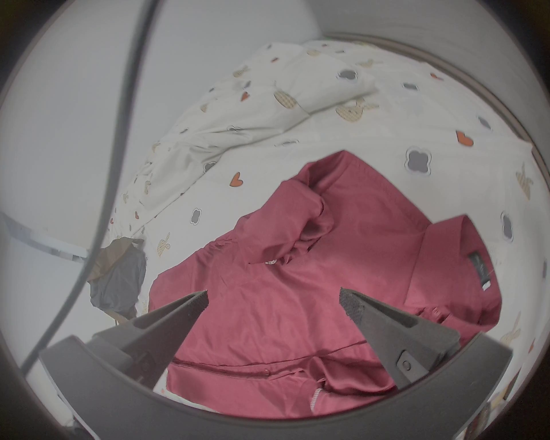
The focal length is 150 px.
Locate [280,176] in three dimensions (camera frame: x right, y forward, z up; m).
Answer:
(0.010, 0.266, 0.081)

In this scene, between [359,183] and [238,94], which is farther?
[238,94]

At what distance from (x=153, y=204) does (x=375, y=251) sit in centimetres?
69.3

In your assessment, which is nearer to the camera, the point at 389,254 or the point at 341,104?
the point at 389,254

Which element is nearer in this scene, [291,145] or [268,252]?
[268,252]

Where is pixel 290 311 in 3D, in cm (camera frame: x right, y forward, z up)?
(2.1, 18.4, -12.4)

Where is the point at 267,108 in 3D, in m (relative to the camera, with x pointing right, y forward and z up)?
(-0.015, 0.264, 0.233)

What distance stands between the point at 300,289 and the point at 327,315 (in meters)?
0.05

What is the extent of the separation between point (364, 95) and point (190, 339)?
638 mm

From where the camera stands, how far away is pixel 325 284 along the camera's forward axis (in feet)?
0.57

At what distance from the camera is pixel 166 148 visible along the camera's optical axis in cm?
57.1

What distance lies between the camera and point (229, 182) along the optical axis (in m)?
0.33

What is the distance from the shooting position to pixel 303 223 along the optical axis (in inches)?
5.78

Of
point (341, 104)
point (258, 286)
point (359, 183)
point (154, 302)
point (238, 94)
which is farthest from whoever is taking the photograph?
point (238, 94)

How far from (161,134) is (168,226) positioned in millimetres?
630

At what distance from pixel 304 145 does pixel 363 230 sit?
188 mm

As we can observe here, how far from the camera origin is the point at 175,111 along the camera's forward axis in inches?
22.94

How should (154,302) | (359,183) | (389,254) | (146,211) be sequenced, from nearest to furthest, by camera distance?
(389,254) → (359,183) → (154,302) → (146,211)

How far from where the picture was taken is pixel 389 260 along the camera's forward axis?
143 mm

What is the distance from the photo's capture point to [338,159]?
0.19m

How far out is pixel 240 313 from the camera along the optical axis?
0.22 meters

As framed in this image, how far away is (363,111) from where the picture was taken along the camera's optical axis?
22.6 cm

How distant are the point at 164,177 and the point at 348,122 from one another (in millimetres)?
542
